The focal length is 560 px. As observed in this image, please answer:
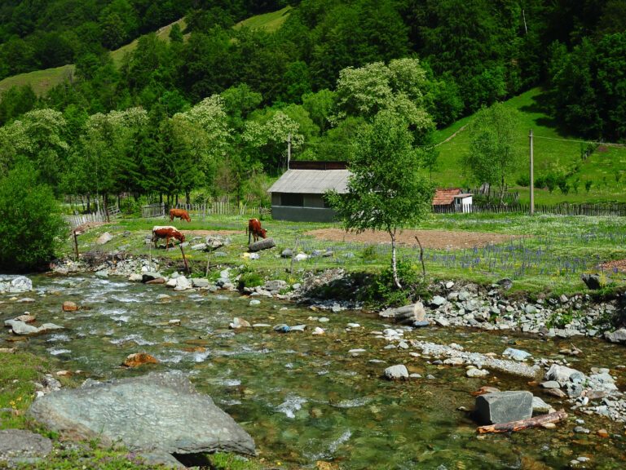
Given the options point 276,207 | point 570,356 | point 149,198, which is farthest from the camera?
point 149,198

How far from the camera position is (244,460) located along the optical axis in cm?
1172

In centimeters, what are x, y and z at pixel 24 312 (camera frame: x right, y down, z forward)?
(-1383, 369, 2681)

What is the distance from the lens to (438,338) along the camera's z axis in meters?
22.6

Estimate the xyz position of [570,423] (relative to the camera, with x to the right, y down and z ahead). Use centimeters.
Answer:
(658, 482, 1431)

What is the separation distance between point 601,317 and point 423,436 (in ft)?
43.7

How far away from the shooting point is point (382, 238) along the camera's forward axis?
44320mm

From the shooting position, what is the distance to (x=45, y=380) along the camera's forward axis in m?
15.1

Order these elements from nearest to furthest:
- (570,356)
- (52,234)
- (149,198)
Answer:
(570,356), (52,234), (149,198)

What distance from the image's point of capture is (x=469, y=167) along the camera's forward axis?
248 feet

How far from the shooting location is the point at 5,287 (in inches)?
1301

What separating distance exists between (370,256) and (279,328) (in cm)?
1189

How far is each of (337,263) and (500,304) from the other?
1114cm

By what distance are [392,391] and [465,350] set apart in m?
5.24

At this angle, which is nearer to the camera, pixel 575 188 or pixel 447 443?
pixel 447 443

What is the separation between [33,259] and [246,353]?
85.5 feet

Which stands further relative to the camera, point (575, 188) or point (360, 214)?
point (575, 188)

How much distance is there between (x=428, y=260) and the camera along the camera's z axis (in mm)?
32979

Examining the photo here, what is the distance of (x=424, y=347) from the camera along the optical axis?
69.4 feet

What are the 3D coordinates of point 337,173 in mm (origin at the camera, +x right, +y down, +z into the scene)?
(2709, -6705, 60847)

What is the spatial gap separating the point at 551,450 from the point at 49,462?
34.7 ft

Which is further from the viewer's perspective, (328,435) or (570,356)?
(570,356)

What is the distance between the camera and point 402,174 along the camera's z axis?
28459 mm
